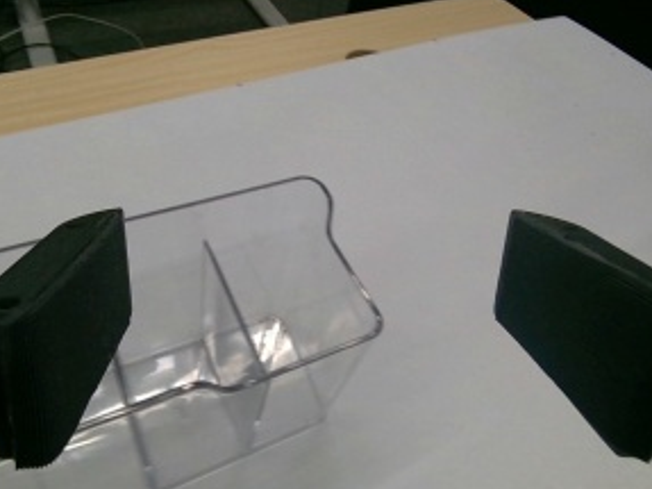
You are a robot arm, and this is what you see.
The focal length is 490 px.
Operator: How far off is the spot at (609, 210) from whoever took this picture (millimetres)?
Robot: Roughly 362 millimetres.
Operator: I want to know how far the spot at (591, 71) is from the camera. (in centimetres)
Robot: Roughly 48.6 centimetres.
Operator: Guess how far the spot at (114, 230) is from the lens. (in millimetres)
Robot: Roughly 90 millimetres.
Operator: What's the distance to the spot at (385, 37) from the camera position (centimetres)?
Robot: Roughly 48.4 centimetres.
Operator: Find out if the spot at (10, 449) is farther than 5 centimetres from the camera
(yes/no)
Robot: Yes.
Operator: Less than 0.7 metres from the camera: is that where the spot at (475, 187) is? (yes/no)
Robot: Yes.
